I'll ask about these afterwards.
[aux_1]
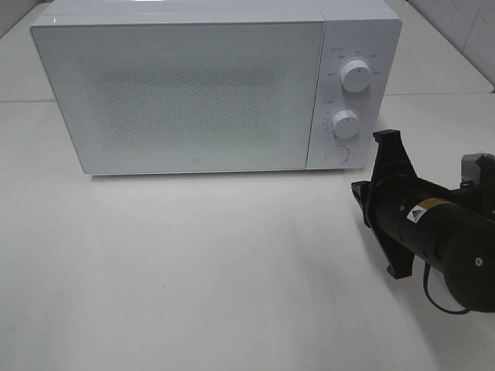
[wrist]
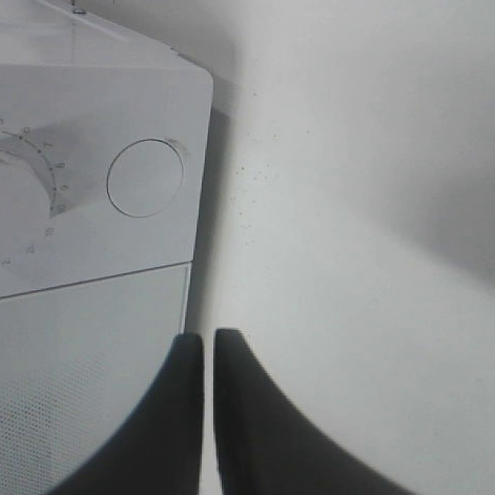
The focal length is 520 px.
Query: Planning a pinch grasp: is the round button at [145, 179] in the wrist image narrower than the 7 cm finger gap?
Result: Yes.
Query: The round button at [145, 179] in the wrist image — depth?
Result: 21.7 cm.
